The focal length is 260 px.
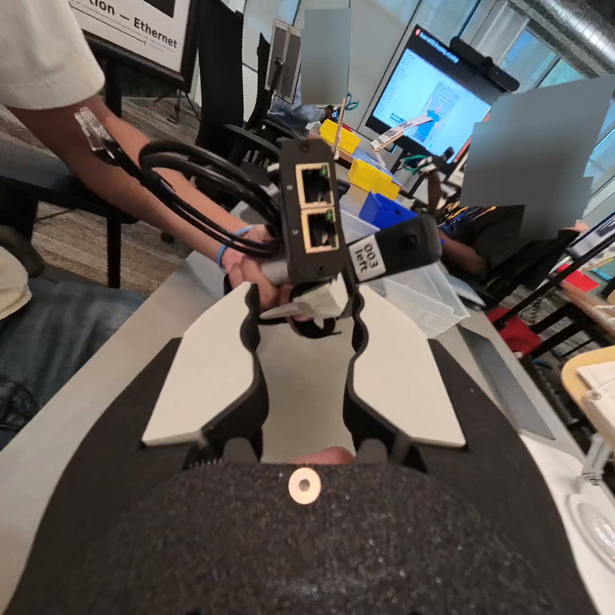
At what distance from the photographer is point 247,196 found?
13.9cm

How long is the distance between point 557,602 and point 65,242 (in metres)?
1.612

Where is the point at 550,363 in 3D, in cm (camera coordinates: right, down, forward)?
(259.0, 59.6, 275.1)

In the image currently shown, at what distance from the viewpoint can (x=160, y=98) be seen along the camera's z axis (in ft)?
10.874

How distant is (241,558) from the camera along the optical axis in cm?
4.1

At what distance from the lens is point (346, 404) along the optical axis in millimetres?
74

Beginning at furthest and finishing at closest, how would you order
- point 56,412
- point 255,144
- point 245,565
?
point 255,144, point 56,412, point 245,565

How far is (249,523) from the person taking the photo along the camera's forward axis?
44 mm

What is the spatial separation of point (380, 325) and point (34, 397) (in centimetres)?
35.4

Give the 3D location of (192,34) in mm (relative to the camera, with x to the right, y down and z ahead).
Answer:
(-206, -492, 464)

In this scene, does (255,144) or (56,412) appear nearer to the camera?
(56,412)

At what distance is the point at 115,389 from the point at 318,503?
241 mm

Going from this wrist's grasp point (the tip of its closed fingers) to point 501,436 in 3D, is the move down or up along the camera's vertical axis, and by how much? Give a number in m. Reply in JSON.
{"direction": "down", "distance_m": 0.041}

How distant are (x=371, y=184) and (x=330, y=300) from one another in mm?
1528

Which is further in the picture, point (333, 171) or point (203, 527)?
point (333, 171)

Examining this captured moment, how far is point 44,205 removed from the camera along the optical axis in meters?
1.256

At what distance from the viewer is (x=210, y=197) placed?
0.949 m

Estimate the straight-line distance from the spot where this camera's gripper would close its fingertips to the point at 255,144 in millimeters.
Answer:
1056

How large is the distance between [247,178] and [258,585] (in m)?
0.145

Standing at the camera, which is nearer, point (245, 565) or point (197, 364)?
point (245, 565)

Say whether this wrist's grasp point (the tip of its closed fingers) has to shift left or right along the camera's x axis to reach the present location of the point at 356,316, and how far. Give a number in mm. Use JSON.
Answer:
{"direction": "right", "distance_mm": 19}

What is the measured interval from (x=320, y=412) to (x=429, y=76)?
4.047 meters

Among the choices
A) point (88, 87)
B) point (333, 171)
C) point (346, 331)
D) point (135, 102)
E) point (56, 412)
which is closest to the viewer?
point (333, 171)

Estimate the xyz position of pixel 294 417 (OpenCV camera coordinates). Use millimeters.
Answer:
(-14, 116, 273)

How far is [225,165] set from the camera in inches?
5.13

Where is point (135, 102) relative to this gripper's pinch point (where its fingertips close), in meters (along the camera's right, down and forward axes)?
(-1.923, -2.290, 2.750)

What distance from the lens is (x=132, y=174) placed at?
15.6 cm
